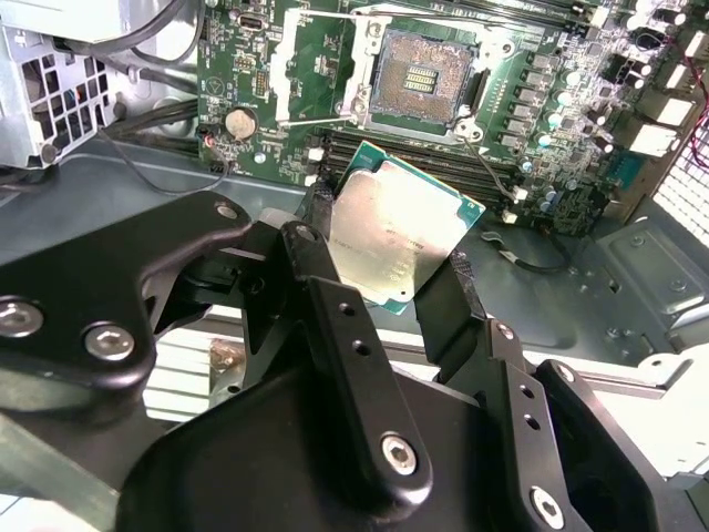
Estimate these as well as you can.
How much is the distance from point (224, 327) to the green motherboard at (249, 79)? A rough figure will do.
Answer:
7 inches
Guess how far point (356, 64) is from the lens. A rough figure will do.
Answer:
11 inches
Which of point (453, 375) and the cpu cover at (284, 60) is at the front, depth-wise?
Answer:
point (453, 375)
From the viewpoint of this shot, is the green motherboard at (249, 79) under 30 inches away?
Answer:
yes
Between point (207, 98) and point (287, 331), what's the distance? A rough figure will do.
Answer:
10 inches
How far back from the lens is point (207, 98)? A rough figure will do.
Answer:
12 inches
